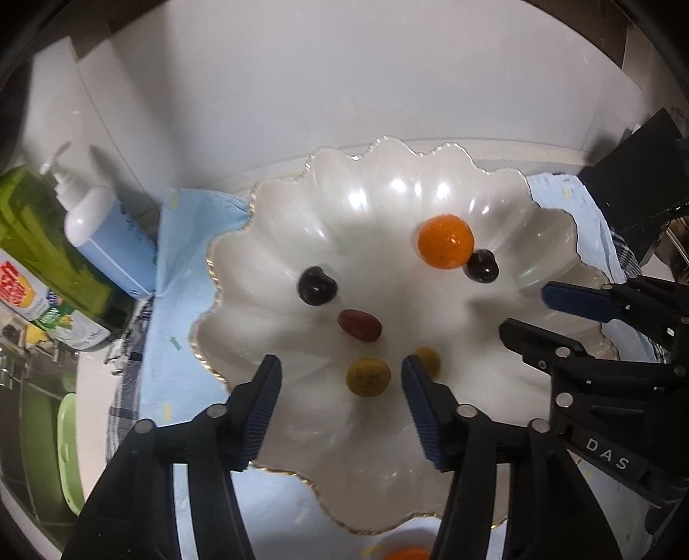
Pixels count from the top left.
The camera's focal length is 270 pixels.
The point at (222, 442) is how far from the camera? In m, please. 0.07 m.
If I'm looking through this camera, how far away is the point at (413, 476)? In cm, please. 11 cm.
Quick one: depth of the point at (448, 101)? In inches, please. 8 in.
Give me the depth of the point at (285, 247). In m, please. 0.20 m.
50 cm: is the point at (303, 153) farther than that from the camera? Nope.
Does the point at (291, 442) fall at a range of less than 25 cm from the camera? Yep.
